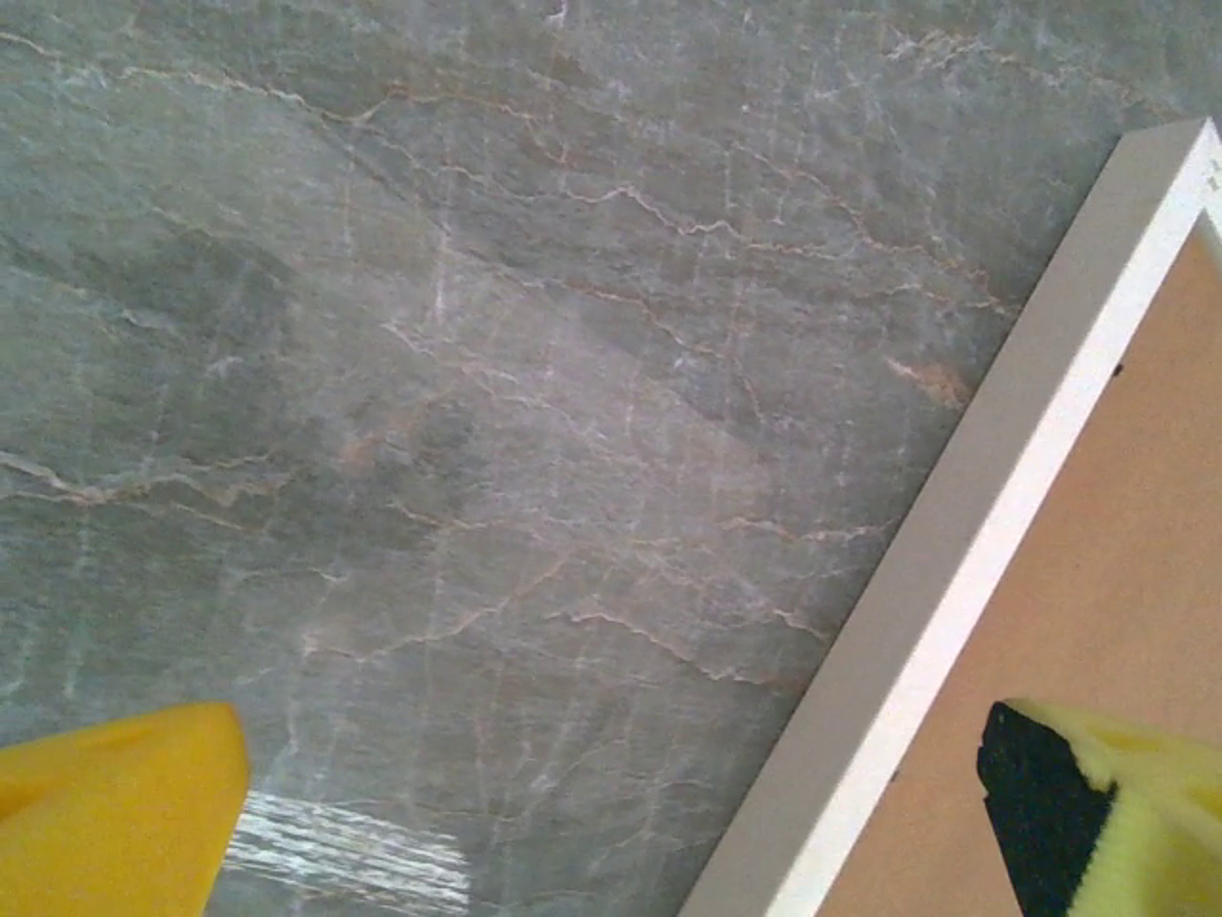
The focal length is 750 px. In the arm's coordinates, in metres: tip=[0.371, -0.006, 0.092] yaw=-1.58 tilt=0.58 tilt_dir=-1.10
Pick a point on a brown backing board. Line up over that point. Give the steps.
Brown backing board: pixel (1100, 619)
Where the gripper would land: (427, 562)
Gap right in the picture ≈ 0.228 m
Gap up in the picture ≈ -0.056 m
Picture right, in the arm's axes = (cos(yaw), sin(yaw)) = (cos(-1.58), sin(-1.58)) = (-0.009, -1.000)
Picture up, in the arm's axes = (-sin(yaw), cos(yaw)) = (1.000, -0.009)
Move = gap right × picture right + gap up × picture up = 0.228 × (-0.009, -1.000) + (-0.056) × (1.000, -0.009) = (-0.058, -0.227) m
Target = tip + move = (0.371, -0.006) + (-0.058, -0.227) = (0.313, -0.233) m
Distance to move = √((-0.058)² + (-0.227)²) = 0.234 m
Lined up before the move (within 0.02 m)? 0.234 ≥ 0.02, so no
